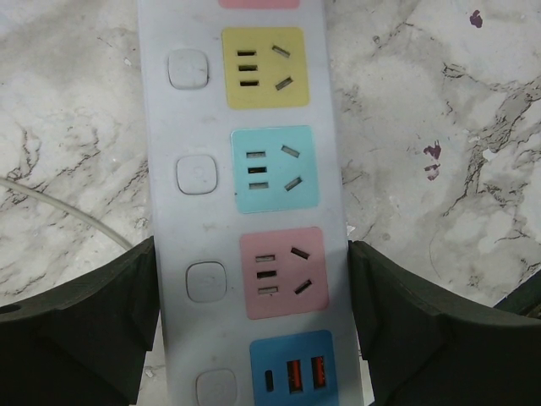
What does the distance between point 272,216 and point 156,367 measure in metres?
0.103

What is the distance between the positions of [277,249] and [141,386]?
0.346 ft

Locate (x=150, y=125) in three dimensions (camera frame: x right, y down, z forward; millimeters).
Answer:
(-47, -31, 125)

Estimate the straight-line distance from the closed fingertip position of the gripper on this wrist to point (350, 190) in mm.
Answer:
62

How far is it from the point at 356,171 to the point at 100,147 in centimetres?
13.1

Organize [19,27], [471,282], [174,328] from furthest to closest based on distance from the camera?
[471,282]
[19,27]
[174,328]

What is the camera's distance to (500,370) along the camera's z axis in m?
0.055

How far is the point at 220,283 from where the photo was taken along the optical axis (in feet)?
0.420

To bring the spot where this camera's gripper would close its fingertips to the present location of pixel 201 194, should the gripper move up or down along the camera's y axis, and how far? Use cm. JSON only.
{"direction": "up", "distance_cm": 2.4}

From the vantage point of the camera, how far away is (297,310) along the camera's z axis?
13.1cm

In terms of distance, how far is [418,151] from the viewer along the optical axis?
18.2cm

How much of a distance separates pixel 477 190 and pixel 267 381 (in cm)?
15.2

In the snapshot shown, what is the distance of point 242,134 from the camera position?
0.129m

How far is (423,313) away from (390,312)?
0.074 feet

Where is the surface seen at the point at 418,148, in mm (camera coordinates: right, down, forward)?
(80, -32, 182)

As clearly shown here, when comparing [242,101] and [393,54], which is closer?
[242,101]

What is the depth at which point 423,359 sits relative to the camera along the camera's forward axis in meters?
0.077

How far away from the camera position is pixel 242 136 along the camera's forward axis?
129 mm

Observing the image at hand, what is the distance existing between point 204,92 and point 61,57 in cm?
8.8

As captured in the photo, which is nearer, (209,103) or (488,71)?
(209,103)

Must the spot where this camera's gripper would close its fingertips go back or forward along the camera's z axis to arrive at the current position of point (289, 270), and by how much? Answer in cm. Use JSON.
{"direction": "back", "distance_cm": 1.8}

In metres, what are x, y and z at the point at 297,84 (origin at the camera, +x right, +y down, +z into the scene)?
(0.010, -0.049, 0.133)

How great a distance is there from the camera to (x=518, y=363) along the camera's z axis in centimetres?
5.2

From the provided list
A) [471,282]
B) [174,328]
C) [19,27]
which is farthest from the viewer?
[471,282]

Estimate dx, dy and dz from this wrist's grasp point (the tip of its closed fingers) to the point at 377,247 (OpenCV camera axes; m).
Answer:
(0.063, 0.003, 0.030)

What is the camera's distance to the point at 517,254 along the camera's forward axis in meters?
0.189

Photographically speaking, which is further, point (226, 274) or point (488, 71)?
point (488, 71)
